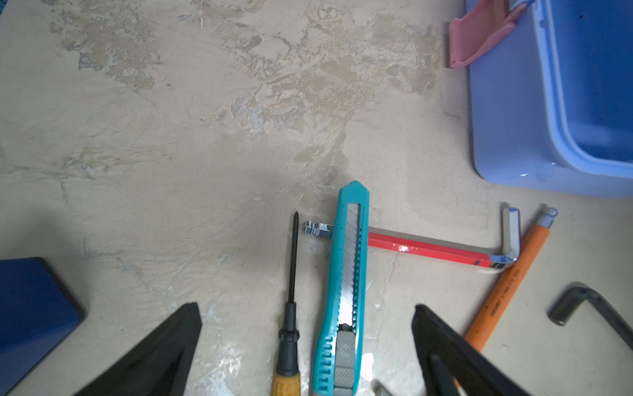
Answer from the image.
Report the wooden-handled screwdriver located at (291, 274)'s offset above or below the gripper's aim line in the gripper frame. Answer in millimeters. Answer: The gripper's vertical error to the wooden-handled screwdriver located at (291, 274), expressed in its own frame, is 46 mm down.
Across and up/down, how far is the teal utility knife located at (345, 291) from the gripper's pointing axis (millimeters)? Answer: The in-plane displacement from the gripper axis to the teal utility knife located at (345, 291) amounts to 32 mm right and 46 mm down.
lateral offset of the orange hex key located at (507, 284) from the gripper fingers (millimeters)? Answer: To be in line with the orange hex key located at (507, 284), the fingertips should slide 165 mm right.
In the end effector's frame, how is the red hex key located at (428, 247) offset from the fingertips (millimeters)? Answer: The hand-frame displacement from the fingertips to the red hex key located at (428, 247) is 103 mm right, 30 mm down and 79 mm forward.
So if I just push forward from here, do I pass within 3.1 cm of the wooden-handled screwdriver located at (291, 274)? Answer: no
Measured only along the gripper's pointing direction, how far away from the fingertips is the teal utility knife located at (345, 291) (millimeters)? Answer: In the gripper's forward direction, the gap from the tips to the teal utility knife located at (345, 291) measures 52 mm.
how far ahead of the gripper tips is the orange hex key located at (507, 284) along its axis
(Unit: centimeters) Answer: Looking down the gripper's axis, the fingertips are behind the orange hex key located at (507, 284) by 6.4 cm.
